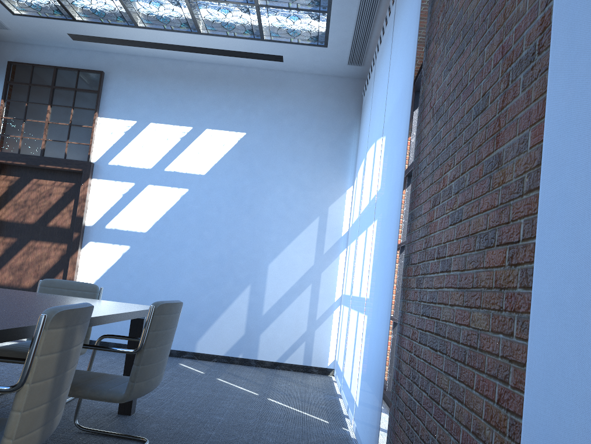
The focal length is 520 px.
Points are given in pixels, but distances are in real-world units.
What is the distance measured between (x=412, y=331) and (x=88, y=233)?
17.9 ft

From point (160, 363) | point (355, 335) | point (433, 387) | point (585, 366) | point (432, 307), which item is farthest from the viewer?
point (355, 335)

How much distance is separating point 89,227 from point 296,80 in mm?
3433

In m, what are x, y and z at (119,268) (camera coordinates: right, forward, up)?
(-2.34, 6.87, -0.62)

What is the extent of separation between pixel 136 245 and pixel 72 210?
103 centimetres

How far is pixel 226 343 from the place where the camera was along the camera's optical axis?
672cm

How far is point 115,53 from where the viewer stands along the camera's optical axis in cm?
725

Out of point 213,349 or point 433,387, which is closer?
point 433,387

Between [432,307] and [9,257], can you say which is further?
[9,257]

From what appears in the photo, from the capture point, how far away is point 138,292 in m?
6.82

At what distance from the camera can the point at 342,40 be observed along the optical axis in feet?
20.1

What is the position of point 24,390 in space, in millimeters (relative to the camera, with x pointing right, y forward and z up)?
(-926, 1747, -576)

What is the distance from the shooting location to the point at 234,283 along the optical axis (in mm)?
6815

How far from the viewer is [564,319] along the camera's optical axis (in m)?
1.00

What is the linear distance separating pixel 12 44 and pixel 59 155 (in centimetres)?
176

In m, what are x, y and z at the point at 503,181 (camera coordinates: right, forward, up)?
(0.65, 1.63, 0.13)

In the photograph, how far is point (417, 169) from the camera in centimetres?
306

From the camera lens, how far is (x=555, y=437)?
0.97 m

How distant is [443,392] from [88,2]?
586cm

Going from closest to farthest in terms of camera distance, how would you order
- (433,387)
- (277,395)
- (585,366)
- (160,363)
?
(585,366) → (433,387) → (160,363) → (277,395)

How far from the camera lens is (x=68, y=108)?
280 inches

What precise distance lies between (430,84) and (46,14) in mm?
5389

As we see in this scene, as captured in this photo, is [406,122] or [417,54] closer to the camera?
[406,122]
